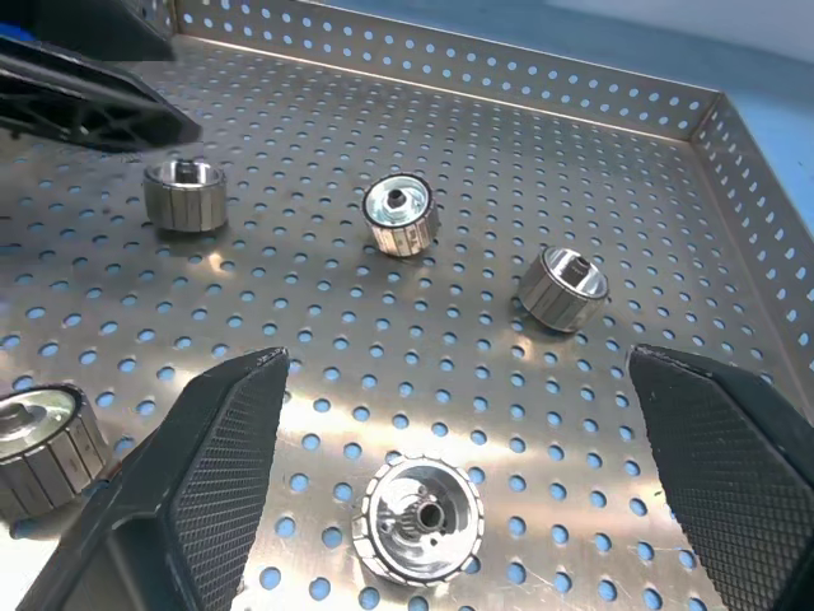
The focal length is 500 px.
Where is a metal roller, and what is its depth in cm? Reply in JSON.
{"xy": [55, 451], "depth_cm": 14.0}
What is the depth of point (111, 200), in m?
0.249
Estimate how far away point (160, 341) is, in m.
0.201
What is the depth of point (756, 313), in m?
0.276
